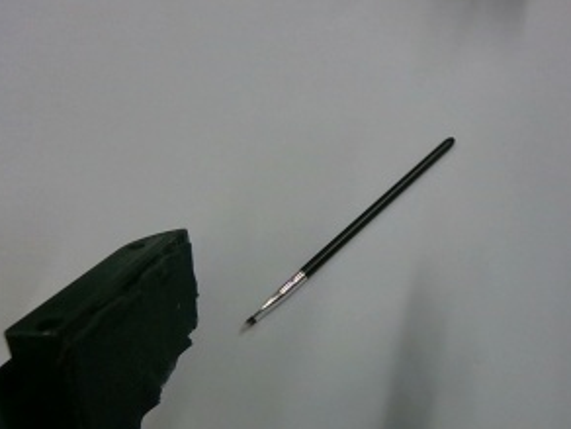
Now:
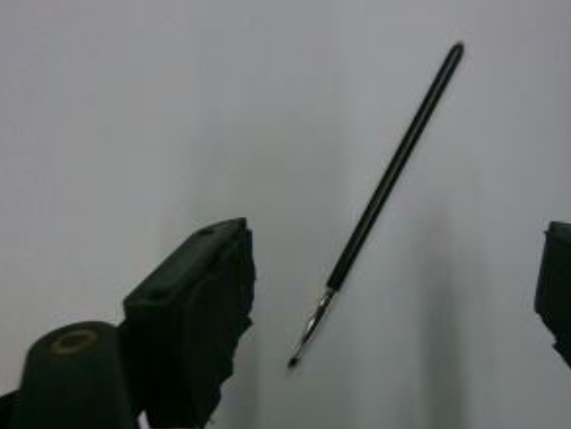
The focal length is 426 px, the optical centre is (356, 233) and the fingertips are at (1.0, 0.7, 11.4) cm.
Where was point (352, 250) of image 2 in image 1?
[330, 249]
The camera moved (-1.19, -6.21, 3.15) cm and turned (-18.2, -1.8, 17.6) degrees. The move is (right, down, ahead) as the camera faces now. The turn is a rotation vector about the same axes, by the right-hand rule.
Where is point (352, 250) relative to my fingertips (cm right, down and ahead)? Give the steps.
In image 1: (330, 249)
Lens distortion: small
Corrected for the turn = (330, 249) rotated by (18.2, 1.8, -17.6) degrees = (328, 118)
Parallax in y = 118 - 250 = -132 px
Pixels from centre = 118 - 233 = -115 px
Depth = (focal length * move down - pixels from centre * move ahead) / parallax = (426 * (-6.21) - (-115) * 3.15) / (-132) = (-2645.46 - (-362.25)) / (-132) = -2283.21 / (-132) = 17.3 cm
Right of the camera = (x - centre x) * depth / focal length = (352 - 356) * 17.3 / 426 = -0.2 cm
Down from the camera = (y - centre y) * depth / focal length = (250 - 233) * 17.3 / 426 = 0.7 cm
From the fingertips = (right, down, depth) - fingertips = (-0.2, 0.7, 17.3) - (1.0, 0.7, 11.4) = (-1.2, 0.0, 5.9) cm
Would closing now pinch that exact spot? no
